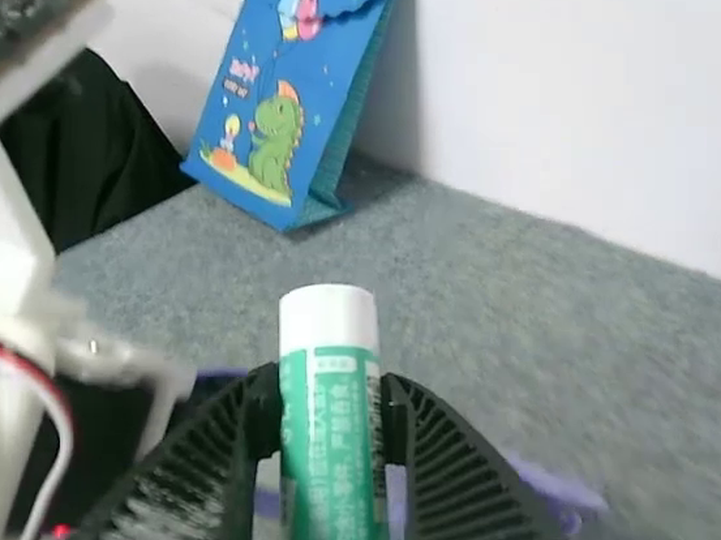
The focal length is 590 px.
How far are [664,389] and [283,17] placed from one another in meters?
0.53

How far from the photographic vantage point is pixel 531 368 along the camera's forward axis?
394mm

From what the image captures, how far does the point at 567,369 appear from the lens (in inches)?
15.31

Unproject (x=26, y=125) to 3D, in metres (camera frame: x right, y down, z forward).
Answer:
(-0.496, -0.214, 0.882)

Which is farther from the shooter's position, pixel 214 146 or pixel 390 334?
pixel 214 146

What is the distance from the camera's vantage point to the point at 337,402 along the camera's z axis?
0.12 m

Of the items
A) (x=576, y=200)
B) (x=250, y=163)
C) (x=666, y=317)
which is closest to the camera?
(x=666, y=317)

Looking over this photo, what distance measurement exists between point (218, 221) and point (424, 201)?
21.2cm

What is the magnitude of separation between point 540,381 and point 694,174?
7.38 inches

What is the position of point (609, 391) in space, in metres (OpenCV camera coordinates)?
(0.157, 0.077, 0.371)

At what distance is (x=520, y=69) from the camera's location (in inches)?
19.18

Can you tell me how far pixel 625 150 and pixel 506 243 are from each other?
117 mm

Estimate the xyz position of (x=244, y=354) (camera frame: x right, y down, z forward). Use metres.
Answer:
(-0.088, 0.063, 0.444)

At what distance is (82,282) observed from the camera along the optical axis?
0.55 metres

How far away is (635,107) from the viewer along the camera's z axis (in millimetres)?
428

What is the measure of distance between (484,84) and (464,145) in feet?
0.20

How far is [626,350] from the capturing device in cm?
39.5

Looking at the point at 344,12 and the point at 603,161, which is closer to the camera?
the point at 603,161

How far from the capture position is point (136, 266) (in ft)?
1.83

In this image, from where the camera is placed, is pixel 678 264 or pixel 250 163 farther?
pixel 250 163

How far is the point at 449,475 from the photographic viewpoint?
0.09 meters

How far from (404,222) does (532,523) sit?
478 millimetres

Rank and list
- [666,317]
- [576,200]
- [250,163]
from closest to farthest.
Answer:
1. [666,317]
2. [576,200]
3. [250,163]
